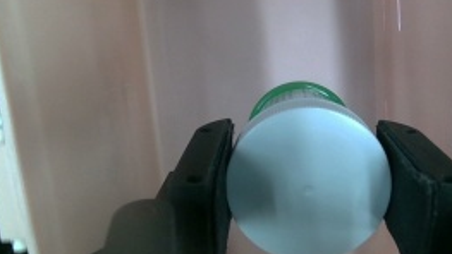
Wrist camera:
- From the camera, how far is the small bottle at column 308, row 182 in inches? Roughly is fine. Say it as you would aloud.
- three inches
